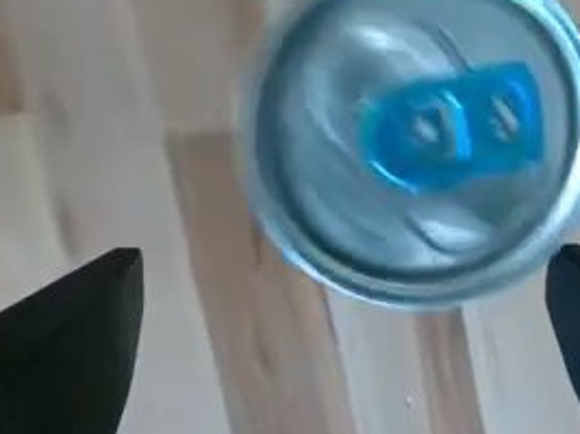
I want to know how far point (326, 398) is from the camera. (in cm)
Approx. 24.6 cm
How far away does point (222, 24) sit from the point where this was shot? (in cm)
Approx. 21.9 cm
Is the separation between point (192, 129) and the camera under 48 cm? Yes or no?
Yes
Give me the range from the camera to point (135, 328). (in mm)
Approx. 103 mm
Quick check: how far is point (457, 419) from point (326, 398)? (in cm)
Approx. 4.5 cm
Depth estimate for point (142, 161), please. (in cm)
Approx. 23.1 cm
